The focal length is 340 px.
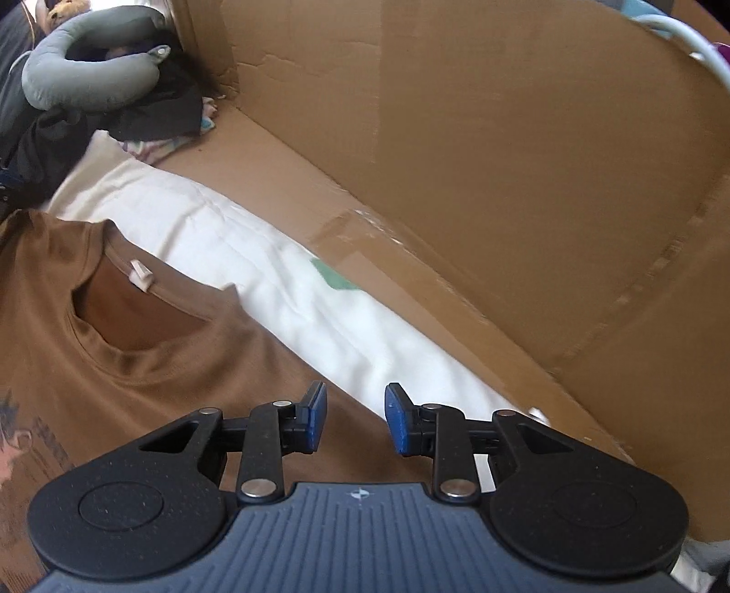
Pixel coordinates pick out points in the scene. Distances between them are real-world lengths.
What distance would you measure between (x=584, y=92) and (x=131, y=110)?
0.514 meters

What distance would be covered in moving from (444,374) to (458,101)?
168 millimetres

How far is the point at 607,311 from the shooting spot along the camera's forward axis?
0.510 feet

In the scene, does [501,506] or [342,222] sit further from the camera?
[342,222]

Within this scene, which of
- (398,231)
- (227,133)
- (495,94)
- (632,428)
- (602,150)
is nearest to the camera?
(602,150)

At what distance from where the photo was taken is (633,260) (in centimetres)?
12.7

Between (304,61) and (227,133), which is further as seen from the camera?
(227,133)

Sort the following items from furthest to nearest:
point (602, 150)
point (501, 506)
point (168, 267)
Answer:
point (168, 267)
point (602, 150)
point (501, 506)

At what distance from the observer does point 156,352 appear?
199mm

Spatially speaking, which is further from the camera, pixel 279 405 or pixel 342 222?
pixel 342 222

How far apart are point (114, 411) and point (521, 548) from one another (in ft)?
0.775

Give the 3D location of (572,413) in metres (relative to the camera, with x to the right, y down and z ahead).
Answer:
(0.146, 0.072, 0.198)

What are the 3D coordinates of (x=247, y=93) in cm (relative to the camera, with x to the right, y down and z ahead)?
(-15.9, -29.7, 37.4)

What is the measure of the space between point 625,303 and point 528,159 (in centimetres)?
9.3

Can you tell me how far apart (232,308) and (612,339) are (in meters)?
0.240

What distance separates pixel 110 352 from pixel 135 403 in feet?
0.174

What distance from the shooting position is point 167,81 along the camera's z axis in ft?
1.195

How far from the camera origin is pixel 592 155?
0.392ft

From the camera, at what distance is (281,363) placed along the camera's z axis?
0.616 ft

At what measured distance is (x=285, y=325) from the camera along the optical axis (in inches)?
8.72

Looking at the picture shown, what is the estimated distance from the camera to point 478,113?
160mm

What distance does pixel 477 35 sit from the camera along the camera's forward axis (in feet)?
0.416

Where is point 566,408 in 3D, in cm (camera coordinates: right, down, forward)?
(14.2, 6.8, 20.1)
